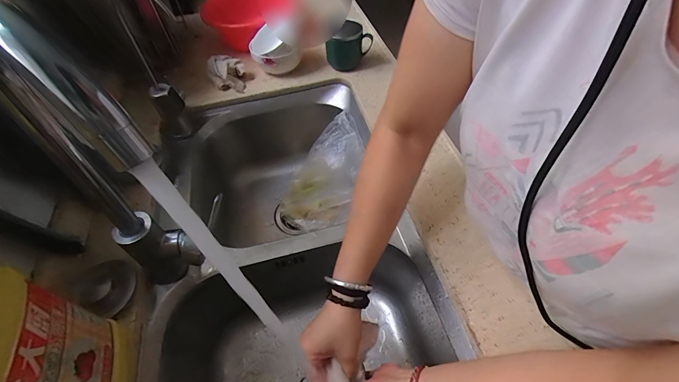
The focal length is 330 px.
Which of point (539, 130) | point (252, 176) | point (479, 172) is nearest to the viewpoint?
point (539, 130)

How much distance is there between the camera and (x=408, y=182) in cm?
38.1

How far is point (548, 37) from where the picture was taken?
185 mm

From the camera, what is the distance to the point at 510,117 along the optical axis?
8.78 inches

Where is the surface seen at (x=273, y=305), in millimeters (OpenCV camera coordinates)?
(-120, 208, 592)

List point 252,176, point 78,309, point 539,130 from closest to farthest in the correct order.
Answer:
point 539,130 < point 78,309 < point 252,176

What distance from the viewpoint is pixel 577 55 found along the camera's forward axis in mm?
177

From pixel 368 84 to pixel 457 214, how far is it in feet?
1.132

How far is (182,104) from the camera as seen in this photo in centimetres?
62.0

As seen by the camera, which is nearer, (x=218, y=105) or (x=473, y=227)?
(x=473, y=227)

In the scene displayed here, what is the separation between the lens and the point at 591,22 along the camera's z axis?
166 millimetres

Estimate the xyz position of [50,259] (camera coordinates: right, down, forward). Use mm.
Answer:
(-372, 88, 421)

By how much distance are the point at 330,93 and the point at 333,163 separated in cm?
17.2

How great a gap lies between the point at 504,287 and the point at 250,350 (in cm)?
43.8

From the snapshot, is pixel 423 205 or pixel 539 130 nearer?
pixel 539 130

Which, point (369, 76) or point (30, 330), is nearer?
point (30, 330)

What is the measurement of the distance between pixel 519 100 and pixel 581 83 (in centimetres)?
3.6

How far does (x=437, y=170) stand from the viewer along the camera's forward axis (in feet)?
1.738

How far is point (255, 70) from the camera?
718mm

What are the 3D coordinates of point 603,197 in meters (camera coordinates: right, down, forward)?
(0.147, 0.004, 0.182)

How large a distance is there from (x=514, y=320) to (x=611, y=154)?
275 mm

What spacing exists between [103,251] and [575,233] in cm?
55.8

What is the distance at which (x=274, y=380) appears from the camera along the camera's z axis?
55.8cm
